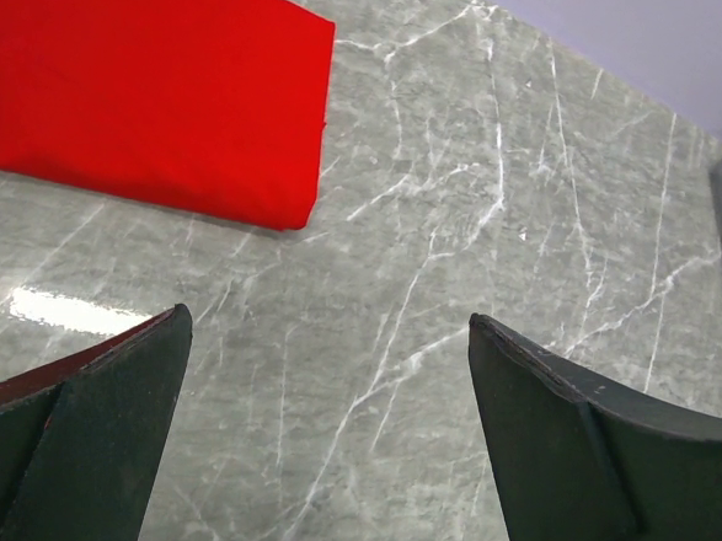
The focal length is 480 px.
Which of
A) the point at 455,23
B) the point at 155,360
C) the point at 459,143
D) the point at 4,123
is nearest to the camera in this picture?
the point at 155,360

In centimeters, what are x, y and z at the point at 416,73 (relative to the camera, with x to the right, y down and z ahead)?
(5.6, -19.9, 48.4)

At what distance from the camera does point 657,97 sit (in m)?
0.680

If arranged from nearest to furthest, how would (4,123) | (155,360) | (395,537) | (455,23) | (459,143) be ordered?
1. (155,360)
2. (4,123)
3. (395,537)
4. (459,143)
5. (455,23)

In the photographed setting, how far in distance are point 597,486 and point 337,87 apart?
1.370 feet

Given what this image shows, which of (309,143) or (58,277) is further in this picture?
(309,143)

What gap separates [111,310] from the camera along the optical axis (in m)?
0.309

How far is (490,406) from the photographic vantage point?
12.8 centimetres

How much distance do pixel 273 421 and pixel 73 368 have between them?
26.2 cm

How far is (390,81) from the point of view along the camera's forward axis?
18.35 inches

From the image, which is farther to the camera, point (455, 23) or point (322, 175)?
point (455, 23)

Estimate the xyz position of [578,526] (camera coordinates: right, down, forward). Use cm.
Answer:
(3.6, 4.2, 8.0)

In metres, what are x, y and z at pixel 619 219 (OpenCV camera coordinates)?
(0.305, -0.060, 0.573)

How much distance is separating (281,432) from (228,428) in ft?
0.123

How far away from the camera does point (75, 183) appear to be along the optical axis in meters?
0.311

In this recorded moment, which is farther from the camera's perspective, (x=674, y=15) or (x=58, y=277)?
(x=674, y=15)

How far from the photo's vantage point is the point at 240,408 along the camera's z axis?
331mm

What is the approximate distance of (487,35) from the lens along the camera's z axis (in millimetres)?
549

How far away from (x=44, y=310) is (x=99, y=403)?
24.6 cm

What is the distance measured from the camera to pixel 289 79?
38.8 centimetres

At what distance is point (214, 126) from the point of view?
34.5 cm

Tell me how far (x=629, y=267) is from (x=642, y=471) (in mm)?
567

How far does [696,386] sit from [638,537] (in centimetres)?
61.2
